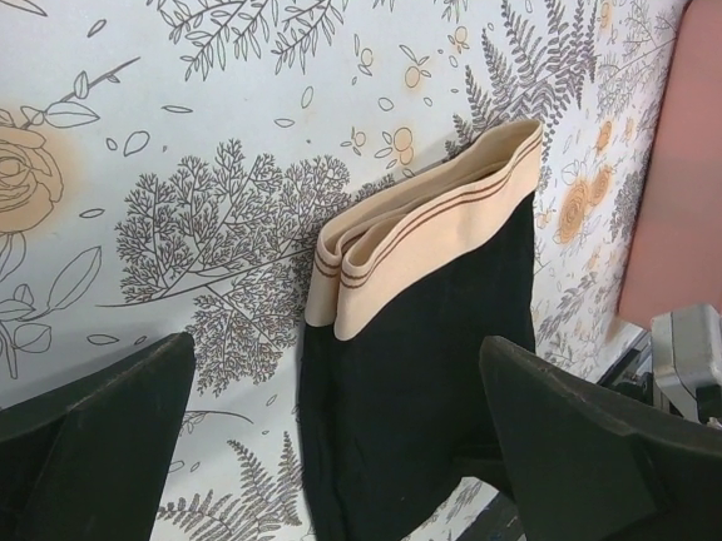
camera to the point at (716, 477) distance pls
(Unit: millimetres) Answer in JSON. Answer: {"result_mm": 58}
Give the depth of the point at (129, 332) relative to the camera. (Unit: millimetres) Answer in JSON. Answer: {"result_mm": 144}
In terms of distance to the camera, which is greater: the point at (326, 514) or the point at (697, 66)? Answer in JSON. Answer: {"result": "point at (697, 66)"}
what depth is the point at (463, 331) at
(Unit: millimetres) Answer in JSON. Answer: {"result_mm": 270}
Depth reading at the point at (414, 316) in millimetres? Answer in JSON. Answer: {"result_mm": 235}
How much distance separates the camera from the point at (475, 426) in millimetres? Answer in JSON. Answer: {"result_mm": 315}
